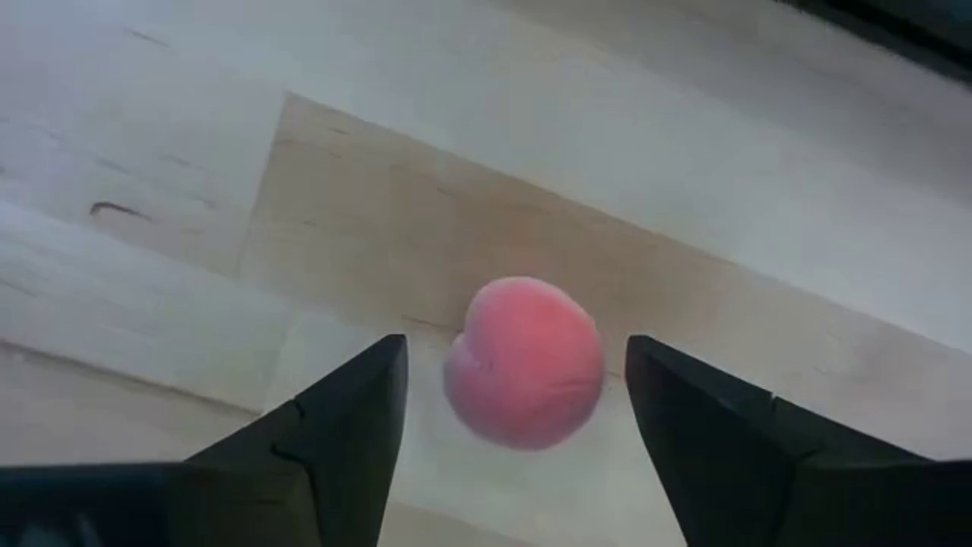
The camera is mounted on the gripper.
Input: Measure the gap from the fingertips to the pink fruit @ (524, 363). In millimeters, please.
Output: I'd put it at 8mm.
